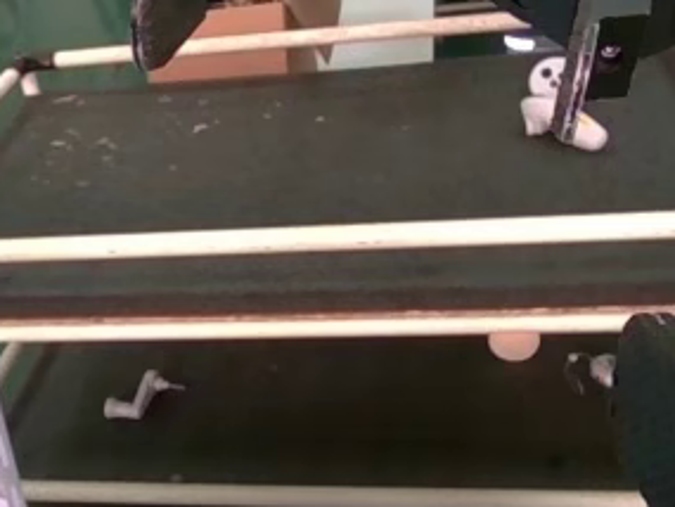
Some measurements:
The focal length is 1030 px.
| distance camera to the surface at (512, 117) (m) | 1.56 |
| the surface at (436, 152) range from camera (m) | 1.45 |
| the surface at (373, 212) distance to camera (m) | 1.30 |
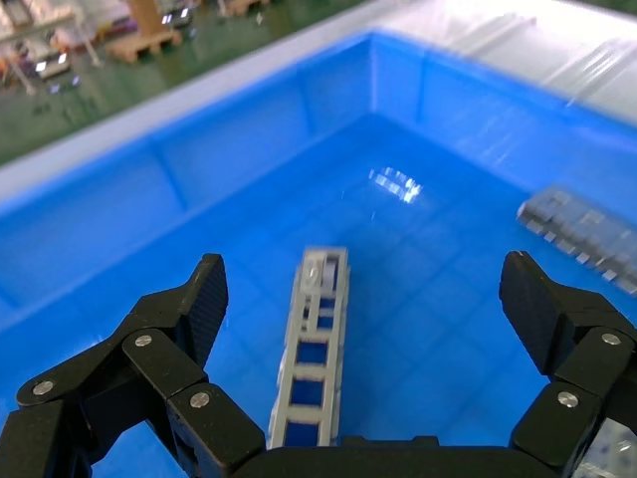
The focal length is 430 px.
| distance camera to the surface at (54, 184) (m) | 0.25 |
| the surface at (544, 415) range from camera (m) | 0.08 |
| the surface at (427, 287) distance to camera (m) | 0.26 |
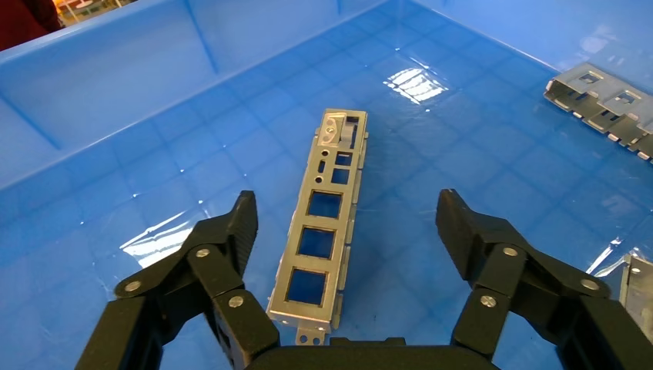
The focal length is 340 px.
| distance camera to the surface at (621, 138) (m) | 0.19 |
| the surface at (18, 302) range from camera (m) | 0.18 |
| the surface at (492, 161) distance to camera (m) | 0.20 |
